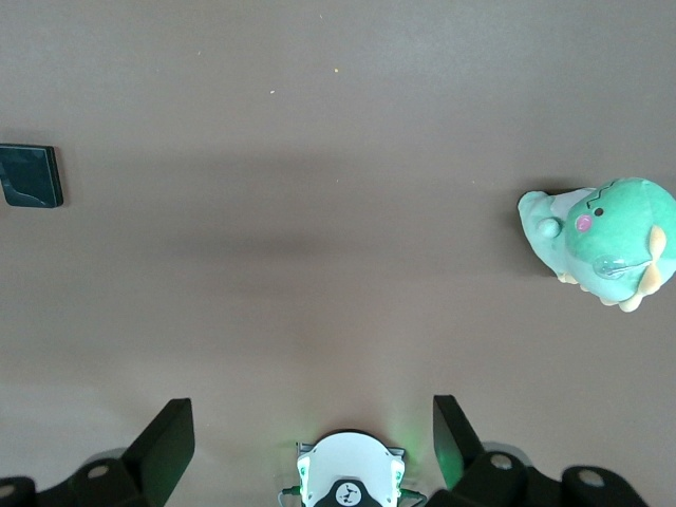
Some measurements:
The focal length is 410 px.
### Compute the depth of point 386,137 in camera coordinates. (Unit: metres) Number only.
0.521

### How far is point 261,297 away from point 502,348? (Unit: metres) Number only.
0.375

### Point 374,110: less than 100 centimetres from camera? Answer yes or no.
Yes

